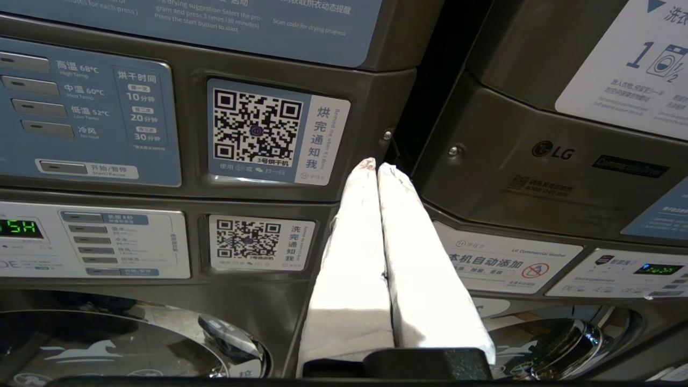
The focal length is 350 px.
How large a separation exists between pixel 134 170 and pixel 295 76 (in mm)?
144

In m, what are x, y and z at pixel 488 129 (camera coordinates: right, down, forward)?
(0.121, -0.056, 0.298)

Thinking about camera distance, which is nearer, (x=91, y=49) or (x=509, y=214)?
(x=91, y=49)

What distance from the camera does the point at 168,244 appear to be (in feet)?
1.093

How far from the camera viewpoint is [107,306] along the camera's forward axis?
1.397 feet

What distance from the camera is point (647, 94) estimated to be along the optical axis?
0.872 feet

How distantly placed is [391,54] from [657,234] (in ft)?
1.262

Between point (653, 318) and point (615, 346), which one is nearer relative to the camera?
point (653, 318)

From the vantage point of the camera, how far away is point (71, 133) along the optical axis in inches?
9.32

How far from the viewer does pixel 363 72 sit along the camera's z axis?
0.243 meters

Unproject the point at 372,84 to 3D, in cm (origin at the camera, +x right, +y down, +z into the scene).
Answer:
(2.0, -8.0, 25.2)

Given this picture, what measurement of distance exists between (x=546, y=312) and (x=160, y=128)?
602 millimetres

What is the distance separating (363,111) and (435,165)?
111 mm

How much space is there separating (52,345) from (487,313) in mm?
613

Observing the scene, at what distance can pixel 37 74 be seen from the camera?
208 millimetres

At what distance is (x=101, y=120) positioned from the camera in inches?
9.22

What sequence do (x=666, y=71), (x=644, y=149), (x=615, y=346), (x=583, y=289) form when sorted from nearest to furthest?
(x=666, y=71) → (x=644, y=149) → (x=583, y=289) → (x=615, y=346)

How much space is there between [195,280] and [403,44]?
317 mm

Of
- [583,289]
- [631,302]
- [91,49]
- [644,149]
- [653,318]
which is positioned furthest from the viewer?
[653,318]

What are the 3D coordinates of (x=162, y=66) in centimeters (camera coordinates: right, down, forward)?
(-11.3, -7.9, 21.7)

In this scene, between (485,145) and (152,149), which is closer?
(152,149)

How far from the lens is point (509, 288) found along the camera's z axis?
0.462 metres

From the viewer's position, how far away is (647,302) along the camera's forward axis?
54.9 cm
